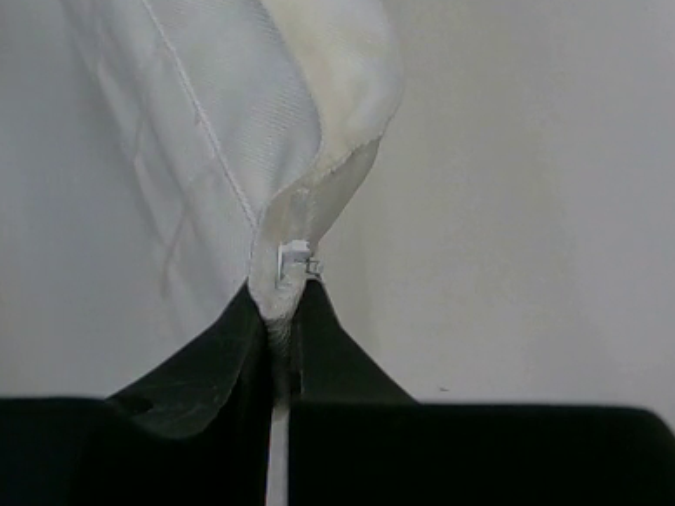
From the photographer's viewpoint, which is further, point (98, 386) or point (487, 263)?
point (487, 263)

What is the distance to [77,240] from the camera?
1.609 ft

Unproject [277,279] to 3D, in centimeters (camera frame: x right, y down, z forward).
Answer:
(-1.2, 0.5, 13.2)

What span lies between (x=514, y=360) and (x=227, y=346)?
0.466 metres

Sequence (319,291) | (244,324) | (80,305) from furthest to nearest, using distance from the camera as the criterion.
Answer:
(80,305)
(319,291)
(244,324)

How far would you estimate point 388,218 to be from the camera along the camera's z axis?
20.56 inches

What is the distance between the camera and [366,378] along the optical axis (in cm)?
8.8

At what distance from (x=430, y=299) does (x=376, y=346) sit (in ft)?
0.177

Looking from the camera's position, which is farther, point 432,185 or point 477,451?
point 432,185

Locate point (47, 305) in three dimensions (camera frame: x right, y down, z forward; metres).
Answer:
(-0.208, 0.037, 0.487)

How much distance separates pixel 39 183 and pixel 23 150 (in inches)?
1.07

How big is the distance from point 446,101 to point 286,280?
1.406ft

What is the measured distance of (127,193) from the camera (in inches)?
19.49

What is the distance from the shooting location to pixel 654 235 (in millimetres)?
551

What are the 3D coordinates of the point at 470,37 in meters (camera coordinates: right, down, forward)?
(0.106, -0.172, 0.534)

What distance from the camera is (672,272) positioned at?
552mm

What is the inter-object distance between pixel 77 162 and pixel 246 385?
1.478ft

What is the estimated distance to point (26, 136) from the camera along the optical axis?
1.598 ft

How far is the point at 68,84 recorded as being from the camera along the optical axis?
49.2cm

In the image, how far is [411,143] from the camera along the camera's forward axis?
526 mm

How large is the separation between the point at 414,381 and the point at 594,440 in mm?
497

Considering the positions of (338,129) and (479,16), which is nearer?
(338,129)

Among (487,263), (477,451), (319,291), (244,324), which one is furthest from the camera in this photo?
(487,263)
